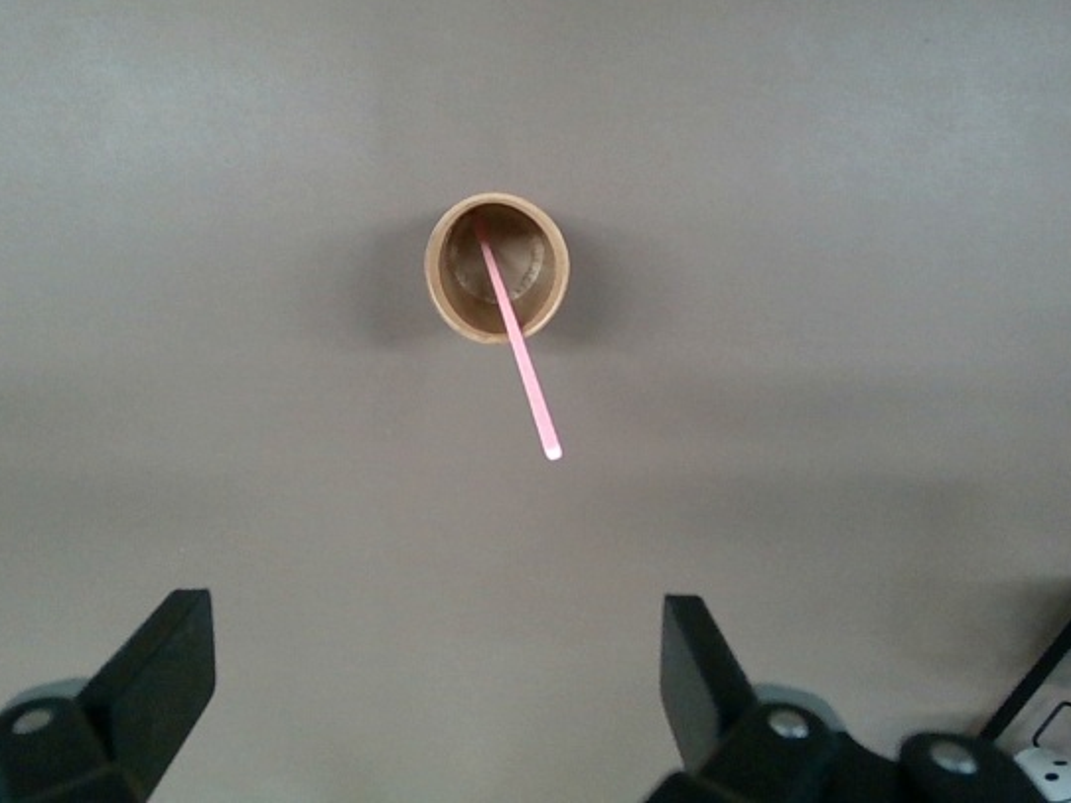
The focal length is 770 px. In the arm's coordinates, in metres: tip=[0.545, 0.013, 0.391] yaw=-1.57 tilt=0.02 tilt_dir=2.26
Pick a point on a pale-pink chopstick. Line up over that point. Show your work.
Pale-pink chopstick: at (541, 417)
Spot straight below the gripper: (484, 345)
Offset right in the picture ≈ 0.031 m
Offset up in the picture ≈ -0.008 m
Picture right, in the arm's axes = (cos(yaw), sin(yaw)) = (cos(-1.57), sin(-1.57)) = (0.001, -1.000)
Picture up, in the arm's axes = (-sin(yaw), cos(yaw)) = (1.000, 0.001)
Move = offset right × picture right + offset up × picture up = 0.031 × (0.001, -1.000) + (-0.008) × (1.000, 0.001) = (-0.008, -0.031) m
New position = tip + move = (0.545, 0.013) + (-0.008, -0.031) = (0.537, -0.018) m
Distance to move = √((-0.008)² + (-0.031)²) = 0.032 m
Already lined up (within 0.02 m)? 0.032 ≥ 0.02, so no
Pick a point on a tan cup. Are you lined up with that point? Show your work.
Tan cup: at (527, 245)
Spot straight below the gripper: (484, 345)
Offset right in the picture ≈ 0.031 m
Offset up in the picture ≈ 0.072 m
Picture right, in the arm's axes = (cos(yaw), sin(yaw)) = (cos(-1.57), sin(-1.57)) = (0.001, -1.000)
Picture up, in the arm's axes = (-sin(yaw), cos(yaw)) = (1.000, 0.001)
Move = offset right × picture right + offset up × picture up = 0.031 × (0.001, -1.000) + 0.072 × (1.000, 0.001) = (0.072, -0.031) m
New position = tip + move = (0.545, 0.013) + (0.072, -0.031) = (0.617, -0.018) m
Distance to move = √(0.072² + (-0.031)²) = 0.078 m
Lined up (within 0.02 m)? 0.078 ≥ 0.02, so no
